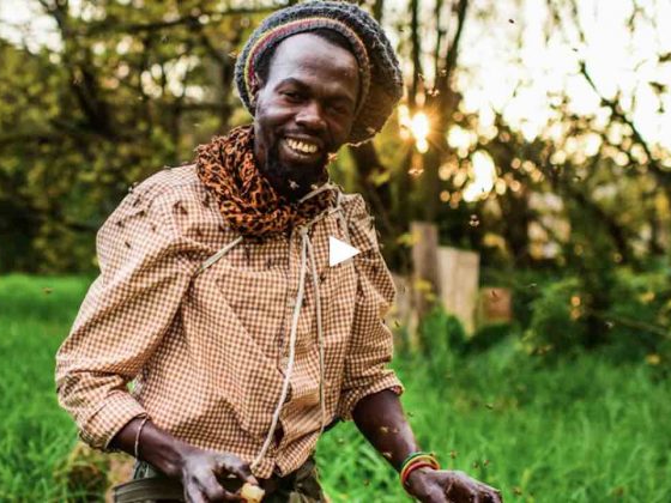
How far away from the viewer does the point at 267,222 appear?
185cm

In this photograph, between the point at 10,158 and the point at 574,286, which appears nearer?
the point at 574,286

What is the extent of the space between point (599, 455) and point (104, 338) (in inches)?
109

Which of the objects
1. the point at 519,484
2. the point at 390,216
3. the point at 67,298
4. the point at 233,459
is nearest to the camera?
the point at 233,459

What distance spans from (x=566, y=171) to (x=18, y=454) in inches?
140

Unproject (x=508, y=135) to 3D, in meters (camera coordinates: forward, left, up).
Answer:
(5.03, -0.93, 0.62)

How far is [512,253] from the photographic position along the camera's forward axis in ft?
29.5

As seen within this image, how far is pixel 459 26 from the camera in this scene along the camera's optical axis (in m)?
5.26

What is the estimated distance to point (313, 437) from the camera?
78.5 inches

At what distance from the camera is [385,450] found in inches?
82.8

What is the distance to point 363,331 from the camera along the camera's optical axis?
7.00ft

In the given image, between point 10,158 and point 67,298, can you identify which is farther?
point 67,298

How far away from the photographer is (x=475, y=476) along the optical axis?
11.9ft

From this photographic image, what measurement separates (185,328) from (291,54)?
60 centimetres

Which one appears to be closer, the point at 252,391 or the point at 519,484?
the point at 252,391

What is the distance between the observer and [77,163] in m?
8.19

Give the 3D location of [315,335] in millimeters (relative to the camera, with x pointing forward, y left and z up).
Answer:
(1966, 42, -178)

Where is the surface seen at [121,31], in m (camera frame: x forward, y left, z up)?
(5.95, 1.37, 1.40)

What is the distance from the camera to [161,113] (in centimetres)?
787

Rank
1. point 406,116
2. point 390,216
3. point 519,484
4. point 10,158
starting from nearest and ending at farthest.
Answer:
point 519,484 → point 406,116 → point 390,216 → point 10,158

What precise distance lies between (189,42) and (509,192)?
2.75 m

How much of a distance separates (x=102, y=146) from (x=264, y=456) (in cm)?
642

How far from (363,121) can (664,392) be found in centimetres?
381
